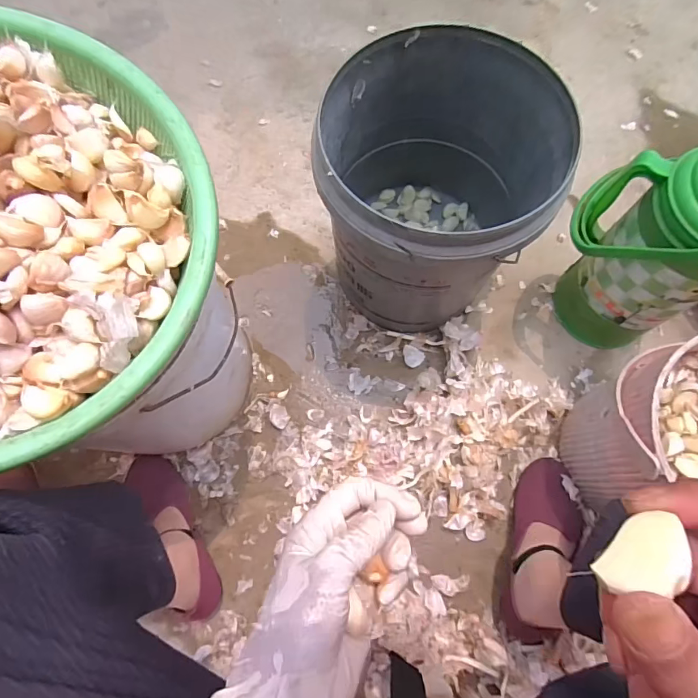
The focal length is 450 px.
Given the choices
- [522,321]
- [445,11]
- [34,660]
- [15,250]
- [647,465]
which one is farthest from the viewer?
[445,11]

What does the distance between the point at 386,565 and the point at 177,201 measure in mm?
320

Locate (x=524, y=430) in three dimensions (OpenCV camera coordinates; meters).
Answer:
(0.274, 0.128, 0.698)

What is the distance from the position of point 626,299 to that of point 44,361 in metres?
0.676

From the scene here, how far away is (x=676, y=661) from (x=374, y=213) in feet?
1.332

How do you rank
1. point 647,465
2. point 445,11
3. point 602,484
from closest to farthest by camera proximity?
point 647,465 → point 602,484 → point 445,11

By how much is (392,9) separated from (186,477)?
3.416 feet

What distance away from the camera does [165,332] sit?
332 mm

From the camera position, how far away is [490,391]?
0.699 meters

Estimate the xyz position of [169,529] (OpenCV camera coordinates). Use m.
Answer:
(-0.231, 0.233, 0.577)

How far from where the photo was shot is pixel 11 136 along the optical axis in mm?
342

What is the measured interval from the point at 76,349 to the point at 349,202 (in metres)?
0.286

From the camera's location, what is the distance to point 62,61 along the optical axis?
382mm

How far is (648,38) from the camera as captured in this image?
976 millimetres

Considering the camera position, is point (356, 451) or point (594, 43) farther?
point (594, 43)

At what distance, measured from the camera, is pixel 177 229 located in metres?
0.364

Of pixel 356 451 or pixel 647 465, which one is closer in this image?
pixel 647 465

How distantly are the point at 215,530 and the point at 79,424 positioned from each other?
0.412 m

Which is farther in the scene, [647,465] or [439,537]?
[439,537]

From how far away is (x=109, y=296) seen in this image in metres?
0.320

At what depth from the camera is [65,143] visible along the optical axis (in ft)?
1.146

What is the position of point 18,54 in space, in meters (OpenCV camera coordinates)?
(-0.263, -0.235, 0.357)

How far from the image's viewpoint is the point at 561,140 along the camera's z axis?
0.513 metres
